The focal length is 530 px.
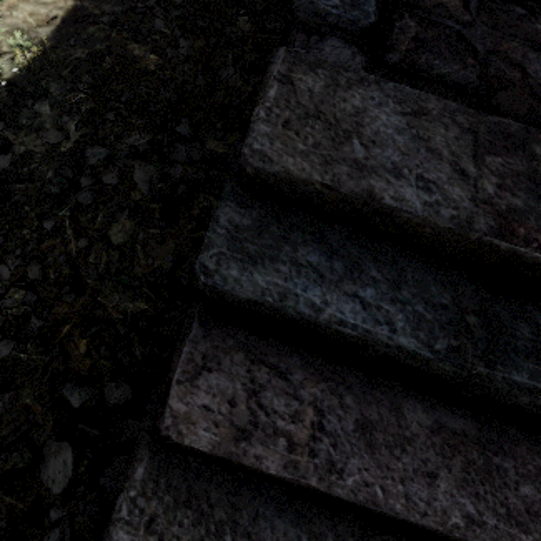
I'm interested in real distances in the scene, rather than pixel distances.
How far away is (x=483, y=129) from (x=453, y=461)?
5.37 feet

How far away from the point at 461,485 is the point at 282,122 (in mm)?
1825

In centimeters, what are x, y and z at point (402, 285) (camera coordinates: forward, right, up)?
(265, 62, -4)

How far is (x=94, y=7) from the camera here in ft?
14.0

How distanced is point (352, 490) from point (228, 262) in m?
1.10

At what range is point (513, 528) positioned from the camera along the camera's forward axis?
2.67 metres

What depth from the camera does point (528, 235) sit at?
8.45 ft

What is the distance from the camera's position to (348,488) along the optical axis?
2.55 metres

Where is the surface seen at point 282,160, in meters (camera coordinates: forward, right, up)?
(2.41, 0.05, 0.52)

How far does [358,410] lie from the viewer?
2.70 m

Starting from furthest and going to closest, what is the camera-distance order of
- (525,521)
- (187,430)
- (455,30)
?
(455,30), (525,521), (187,430)

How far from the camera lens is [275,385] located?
104 inches

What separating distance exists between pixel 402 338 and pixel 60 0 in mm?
4008

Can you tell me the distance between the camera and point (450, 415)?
2809 millimetres

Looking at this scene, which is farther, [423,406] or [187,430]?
[423,406]

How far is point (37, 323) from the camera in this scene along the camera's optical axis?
3187mm

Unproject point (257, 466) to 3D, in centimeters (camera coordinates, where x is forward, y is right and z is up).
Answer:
(251, -7, -81)

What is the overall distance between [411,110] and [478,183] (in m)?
0.51

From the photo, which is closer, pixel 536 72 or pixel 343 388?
pixel 343 388

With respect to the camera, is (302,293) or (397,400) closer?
(302,293)

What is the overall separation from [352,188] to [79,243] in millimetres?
1905

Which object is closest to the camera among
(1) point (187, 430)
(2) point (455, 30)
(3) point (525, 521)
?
(1) point (187, 430)

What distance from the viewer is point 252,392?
2.60 meters
